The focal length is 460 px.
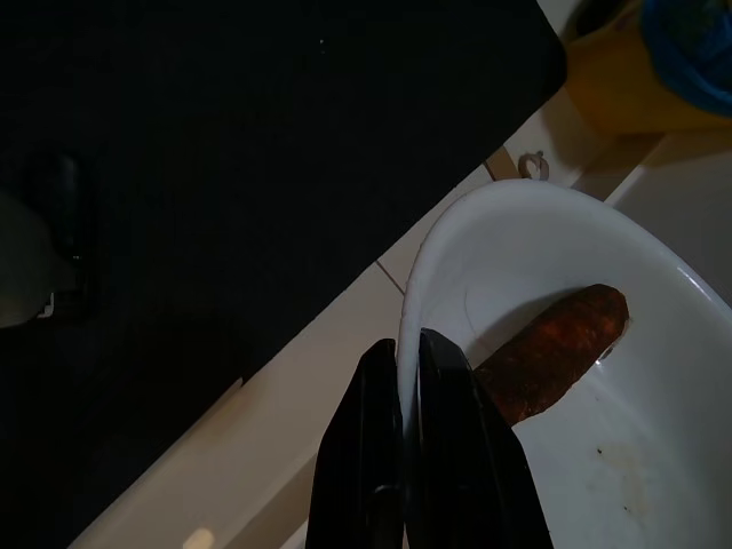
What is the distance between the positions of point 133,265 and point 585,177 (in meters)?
0.738

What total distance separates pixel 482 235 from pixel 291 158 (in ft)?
1.750

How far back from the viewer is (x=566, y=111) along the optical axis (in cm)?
81.3

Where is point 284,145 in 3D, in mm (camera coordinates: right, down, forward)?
(-111, -165, 625)

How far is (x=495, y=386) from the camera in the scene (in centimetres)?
12.2

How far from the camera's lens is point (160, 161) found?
1.884 ft

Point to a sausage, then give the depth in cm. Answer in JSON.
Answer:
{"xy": [549, 351], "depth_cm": 13.4}

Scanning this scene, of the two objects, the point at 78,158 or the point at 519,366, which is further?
the point at 78,158

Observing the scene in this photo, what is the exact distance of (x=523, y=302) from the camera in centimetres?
15.8

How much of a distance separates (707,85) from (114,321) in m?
0.752

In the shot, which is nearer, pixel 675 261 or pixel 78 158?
pixel 675 261

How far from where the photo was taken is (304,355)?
0.664 metres

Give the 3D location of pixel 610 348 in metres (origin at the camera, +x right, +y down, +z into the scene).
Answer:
(0.089, 0.029, 0.166)

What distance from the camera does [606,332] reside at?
0.148 m

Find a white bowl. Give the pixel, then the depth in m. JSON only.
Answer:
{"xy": [595, 456], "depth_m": 0.152}

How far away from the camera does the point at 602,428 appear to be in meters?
0.158

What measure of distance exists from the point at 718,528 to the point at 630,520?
1.33 inches

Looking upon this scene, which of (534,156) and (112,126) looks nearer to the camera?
(112,126)

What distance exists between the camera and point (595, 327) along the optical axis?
5.72 inches
